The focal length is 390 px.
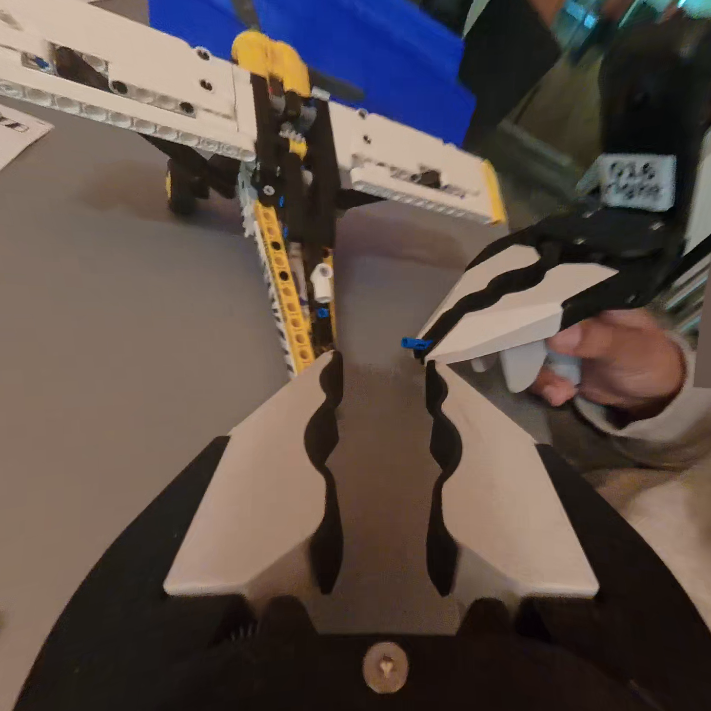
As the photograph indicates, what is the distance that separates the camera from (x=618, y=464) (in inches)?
11.25

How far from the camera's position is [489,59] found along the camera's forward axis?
2299mm

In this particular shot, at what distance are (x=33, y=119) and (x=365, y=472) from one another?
302 millimetres

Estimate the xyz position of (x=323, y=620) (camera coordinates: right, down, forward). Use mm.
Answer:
(-12, 112, 154)

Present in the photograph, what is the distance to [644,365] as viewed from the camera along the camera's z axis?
8.68 inches

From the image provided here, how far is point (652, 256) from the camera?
18.9 cm

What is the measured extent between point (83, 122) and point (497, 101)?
8.430 ft

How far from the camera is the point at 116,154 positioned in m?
0.296

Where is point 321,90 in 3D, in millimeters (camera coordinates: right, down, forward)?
(-18, -168, 281)

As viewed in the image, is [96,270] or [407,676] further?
[96,270]

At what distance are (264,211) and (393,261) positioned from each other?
158 mm

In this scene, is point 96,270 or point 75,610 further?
point 96,270

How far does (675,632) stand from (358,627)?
0.458ft

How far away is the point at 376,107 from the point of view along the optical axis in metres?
0.391

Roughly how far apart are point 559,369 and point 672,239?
0.088m

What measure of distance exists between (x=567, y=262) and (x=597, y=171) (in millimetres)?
4139

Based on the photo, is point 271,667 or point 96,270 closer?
point 271,667

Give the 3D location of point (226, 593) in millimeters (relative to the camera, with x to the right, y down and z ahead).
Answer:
(-20, 38, 61)

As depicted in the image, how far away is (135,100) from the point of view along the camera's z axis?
179mm

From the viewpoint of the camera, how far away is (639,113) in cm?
18.9

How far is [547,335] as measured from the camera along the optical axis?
0.175 metres
